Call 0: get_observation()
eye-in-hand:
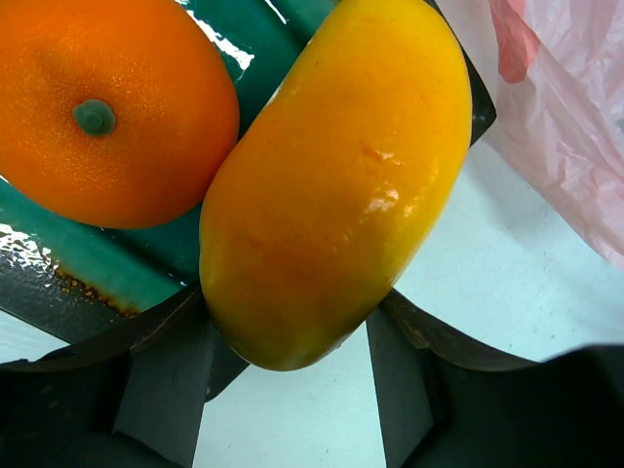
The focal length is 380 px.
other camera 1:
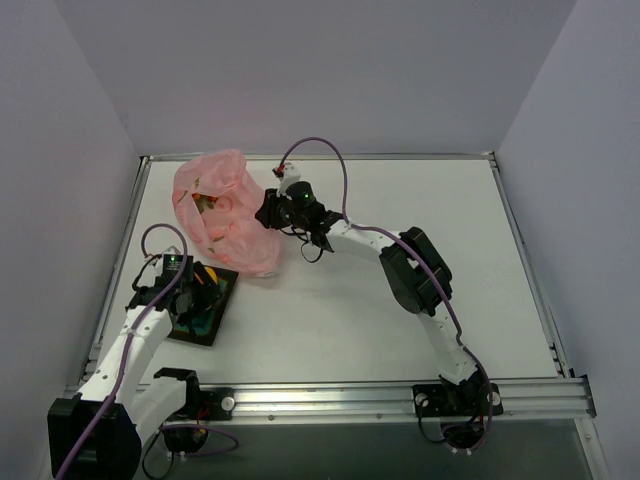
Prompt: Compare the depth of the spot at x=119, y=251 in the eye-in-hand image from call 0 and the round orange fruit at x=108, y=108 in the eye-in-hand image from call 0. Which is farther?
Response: The spot at x=119, y=251 in the eye-in-hand image from call 0.

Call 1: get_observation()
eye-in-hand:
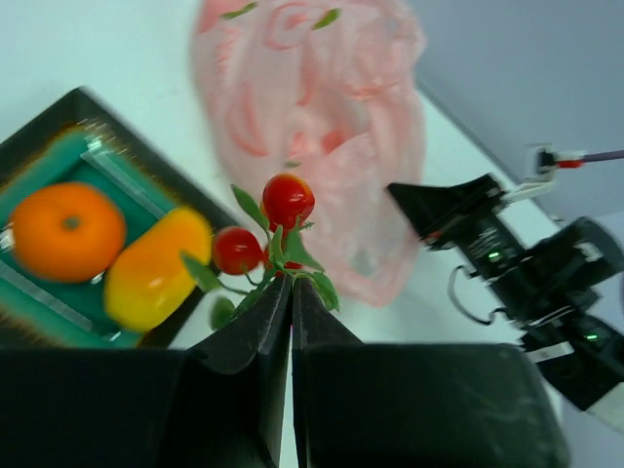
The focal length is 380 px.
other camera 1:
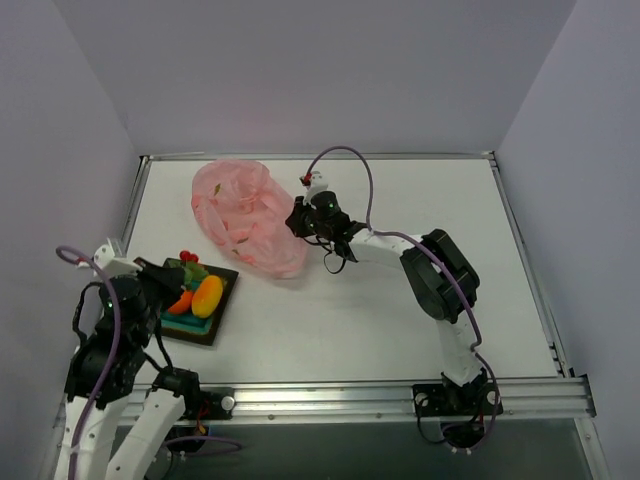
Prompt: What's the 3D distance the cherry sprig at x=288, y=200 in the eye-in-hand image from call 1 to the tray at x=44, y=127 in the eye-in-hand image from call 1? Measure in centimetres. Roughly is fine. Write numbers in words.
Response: Twenty-eight centimetres.

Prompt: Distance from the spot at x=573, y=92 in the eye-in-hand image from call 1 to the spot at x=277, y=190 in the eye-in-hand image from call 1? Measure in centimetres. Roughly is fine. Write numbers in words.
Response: Seventy-one centimetres.

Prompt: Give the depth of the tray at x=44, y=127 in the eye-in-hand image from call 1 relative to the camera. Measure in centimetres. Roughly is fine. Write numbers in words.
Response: Thirty-two centimetres.

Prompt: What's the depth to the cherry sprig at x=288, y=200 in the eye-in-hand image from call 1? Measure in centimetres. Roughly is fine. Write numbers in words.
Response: Seventeen centimetres.

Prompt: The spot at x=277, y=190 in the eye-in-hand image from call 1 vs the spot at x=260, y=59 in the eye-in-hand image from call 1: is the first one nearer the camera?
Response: Yes.

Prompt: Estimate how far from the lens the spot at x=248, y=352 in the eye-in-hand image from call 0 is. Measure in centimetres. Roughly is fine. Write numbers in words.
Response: Twelve centimetres.

